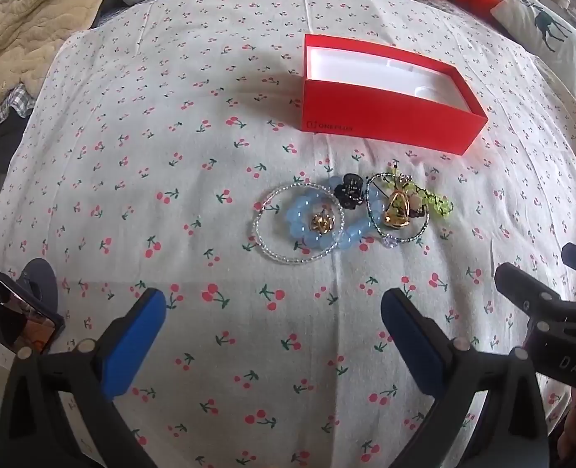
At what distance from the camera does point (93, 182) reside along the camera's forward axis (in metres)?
0.195

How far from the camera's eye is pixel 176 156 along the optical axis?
198 mm

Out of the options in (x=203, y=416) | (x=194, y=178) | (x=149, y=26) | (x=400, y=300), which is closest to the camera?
(x=400, y=300)

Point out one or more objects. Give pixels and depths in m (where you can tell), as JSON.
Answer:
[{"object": "green bead string", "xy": [432, 201]}, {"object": "black clip", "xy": [347, 195], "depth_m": 0.178}, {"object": "phone", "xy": [1, 295]}, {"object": "beige blanket", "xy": [13, 41]}, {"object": "clear bead bracelet", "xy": [297, 224]}, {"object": "blue bead bracelet", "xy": [349, 234]}]

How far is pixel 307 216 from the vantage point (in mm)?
183

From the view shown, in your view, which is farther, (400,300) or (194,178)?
(194,178)

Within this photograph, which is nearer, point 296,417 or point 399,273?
point 296,417

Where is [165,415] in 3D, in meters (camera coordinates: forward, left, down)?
(0.123, 0.077, 0.122)

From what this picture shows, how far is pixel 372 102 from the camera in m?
0.177

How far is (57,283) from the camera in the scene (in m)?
0.166

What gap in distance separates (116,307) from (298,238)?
0.144 meters

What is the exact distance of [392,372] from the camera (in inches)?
5.33

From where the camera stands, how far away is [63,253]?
0.567 feet

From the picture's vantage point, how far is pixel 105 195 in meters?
0.187

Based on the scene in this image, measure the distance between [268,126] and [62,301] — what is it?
0.830 ft

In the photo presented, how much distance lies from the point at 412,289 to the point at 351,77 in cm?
19.0

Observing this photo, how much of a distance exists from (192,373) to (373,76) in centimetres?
28.9

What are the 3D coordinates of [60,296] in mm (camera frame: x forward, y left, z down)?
(162, 210, 63)
